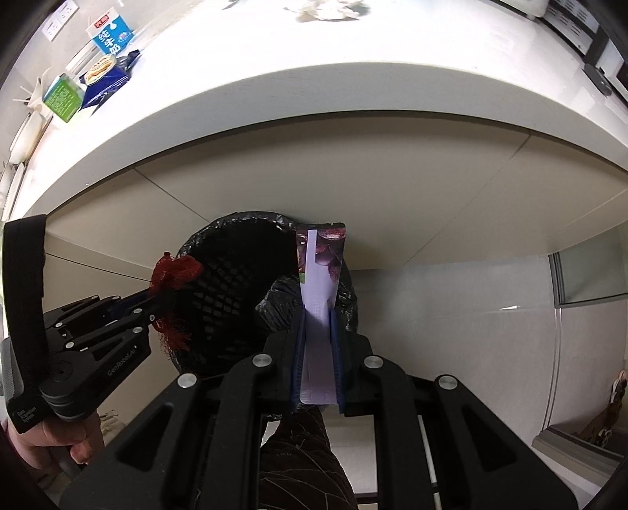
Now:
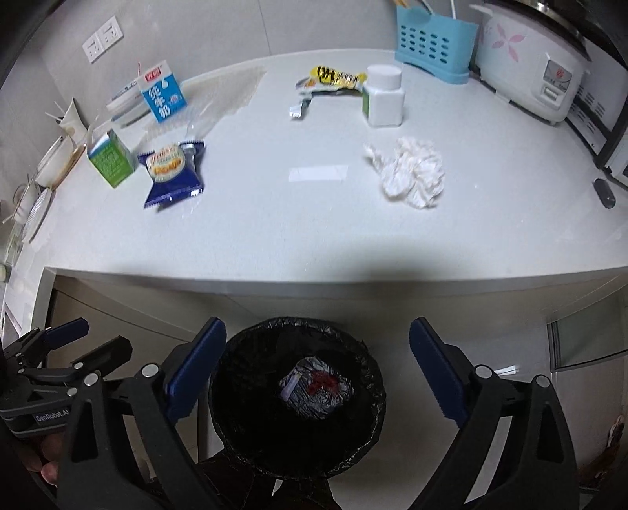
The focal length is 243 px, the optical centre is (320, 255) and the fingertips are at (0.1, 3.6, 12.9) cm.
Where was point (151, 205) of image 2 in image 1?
[84, 108]
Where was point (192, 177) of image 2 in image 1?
[120, 72]
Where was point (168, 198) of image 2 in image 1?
[101, 97]
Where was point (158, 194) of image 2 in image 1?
[93, 95]
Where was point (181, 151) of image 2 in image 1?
[115, 56]
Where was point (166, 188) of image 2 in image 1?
[98, 88]
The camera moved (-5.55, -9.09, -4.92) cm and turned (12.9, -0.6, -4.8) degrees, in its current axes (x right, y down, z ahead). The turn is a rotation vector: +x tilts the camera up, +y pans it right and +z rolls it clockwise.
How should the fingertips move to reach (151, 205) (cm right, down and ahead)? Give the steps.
Same point in image 1: (84, 108)
Lens distortion: too large to triangulate
Depth by eye ~ 20.5 cm
Right of the camera ~ -17.7 cm
Down from the camera ~ -5.3 cm
From the fingertips = (right, down, depth) - fingertips = (-17.7, -5.3, 20.5) - (0.1, 3.6, 12.9) = (-17.8, -8.9, 7.6) cm
Between the fingers? no
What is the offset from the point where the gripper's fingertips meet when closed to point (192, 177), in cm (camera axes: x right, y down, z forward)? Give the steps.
Same point in image 1: (120, 72)
Lens distortion: too large to triangulate
Depth by eye ~ 21.7 cm
Right of the camera ~ -13.3 cm
Down from the camera ~ -8.2 cm
From the fingertips = (right, down, depth) - fingertips = (-13.3, -8.2, 21.7) - (0.1, 3.6, 12.9) = (-13.4, -11.8, 8.8) cm
Between the fingers? no
